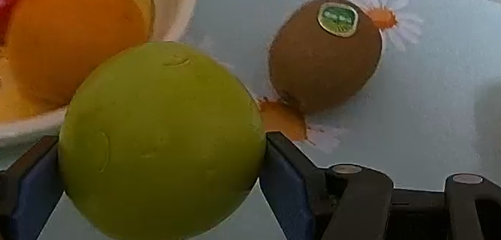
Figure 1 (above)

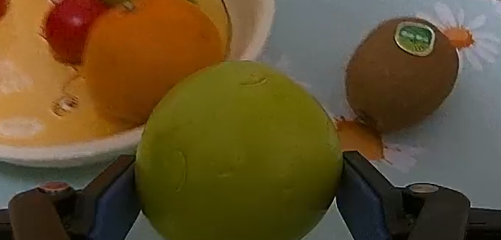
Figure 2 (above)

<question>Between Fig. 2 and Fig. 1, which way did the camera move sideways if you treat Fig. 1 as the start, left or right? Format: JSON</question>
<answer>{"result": "left"}</answer>
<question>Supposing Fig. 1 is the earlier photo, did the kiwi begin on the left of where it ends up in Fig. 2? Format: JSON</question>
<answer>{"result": "yes"}</answer>
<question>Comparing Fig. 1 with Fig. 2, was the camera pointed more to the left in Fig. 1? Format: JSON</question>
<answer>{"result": "no"}</answer>
